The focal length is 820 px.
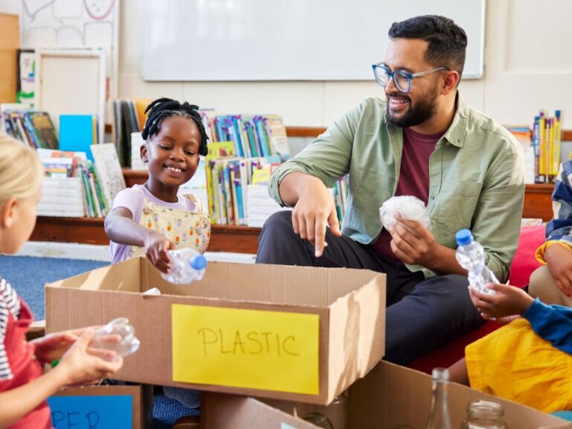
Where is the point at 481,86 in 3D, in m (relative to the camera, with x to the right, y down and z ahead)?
(0.94, -0.61, 3.96)

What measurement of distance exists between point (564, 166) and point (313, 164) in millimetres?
658

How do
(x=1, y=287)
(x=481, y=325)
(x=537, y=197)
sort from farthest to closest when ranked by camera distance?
(x=537, y=197)
(x=481, y=325)
(x=1, y=287)

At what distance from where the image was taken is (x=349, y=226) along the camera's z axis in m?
2.30

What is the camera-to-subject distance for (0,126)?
446 cm

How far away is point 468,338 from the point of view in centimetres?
199

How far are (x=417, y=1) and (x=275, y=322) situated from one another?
9.65ft

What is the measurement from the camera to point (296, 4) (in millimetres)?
4164

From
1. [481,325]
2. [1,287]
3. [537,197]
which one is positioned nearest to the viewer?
[1,287]

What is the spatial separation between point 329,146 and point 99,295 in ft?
3.37

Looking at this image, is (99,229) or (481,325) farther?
(99,229)

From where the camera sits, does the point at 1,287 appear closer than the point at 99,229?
Yes

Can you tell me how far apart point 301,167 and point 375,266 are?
33 cm

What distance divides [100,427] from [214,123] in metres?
2.71

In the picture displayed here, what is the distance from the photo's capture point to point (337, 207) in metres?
3.94

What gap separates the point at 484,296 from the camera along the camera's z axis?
154cm

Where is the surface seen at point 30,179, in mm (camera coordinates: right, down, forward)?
(-394, -54, 1258)

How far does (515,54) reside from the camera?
3.90 m

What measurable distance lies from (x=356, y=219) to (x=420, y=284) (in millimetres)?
355

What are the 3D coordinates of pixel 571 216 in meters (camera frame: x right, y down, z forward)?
(0.73, 0.00, 2.11)

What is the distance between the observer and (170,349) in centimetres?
144

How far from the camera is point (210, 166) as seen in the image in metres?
4.08
